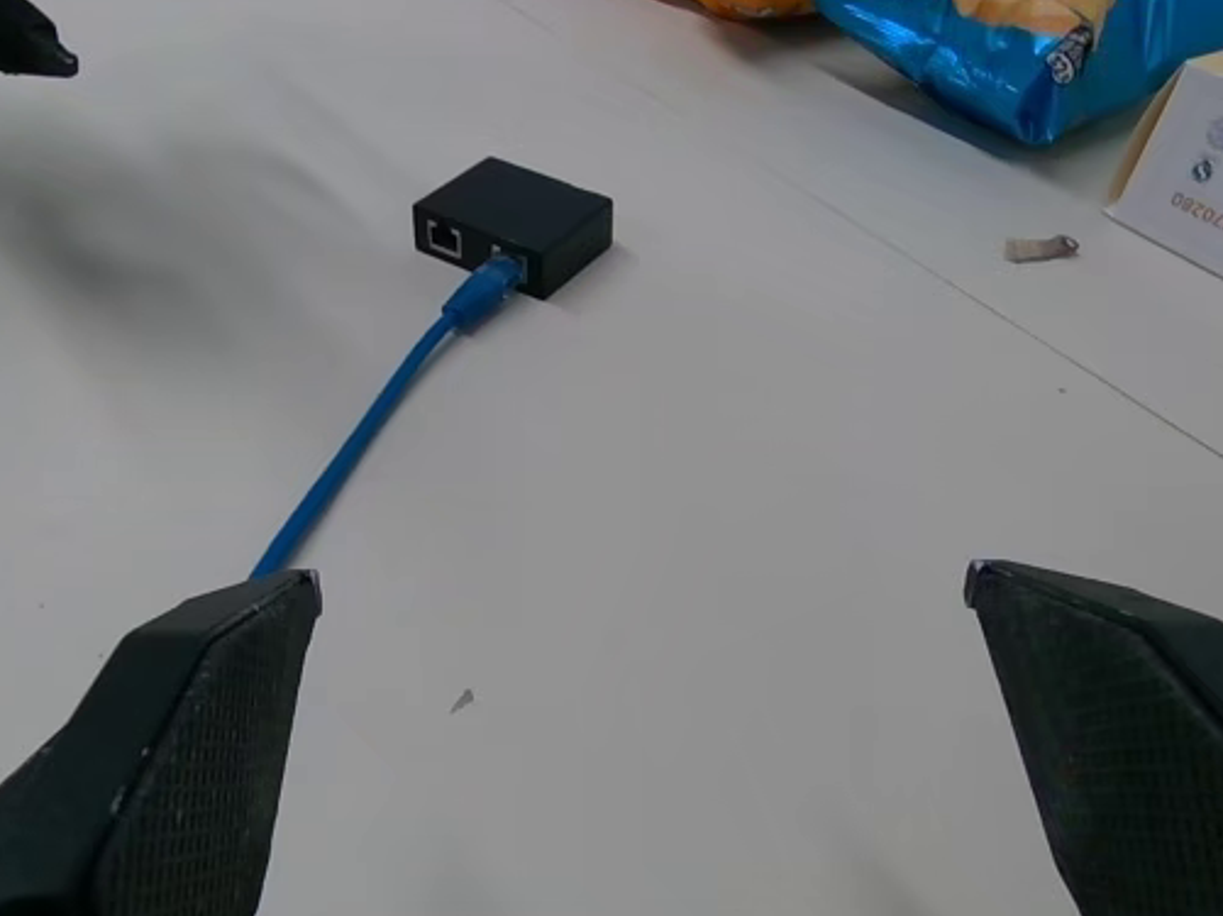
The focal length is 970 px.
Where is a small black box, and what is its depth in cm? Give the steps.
Pixel: (508, 211)
Edge pixels: (428, 197), (596, 256)
Apparent span = √((596 − 428)² + (256 − 197)²) = 178 px
True span ≈ 6.1 cm
Depth = focal length × true span ÷ apparent span = 970 × 6.1 ÷ 178 = 33.2 cm
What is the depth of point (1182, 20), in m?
0.391
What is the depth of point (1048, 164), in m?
0.414
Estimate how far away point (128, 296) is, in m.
0.310
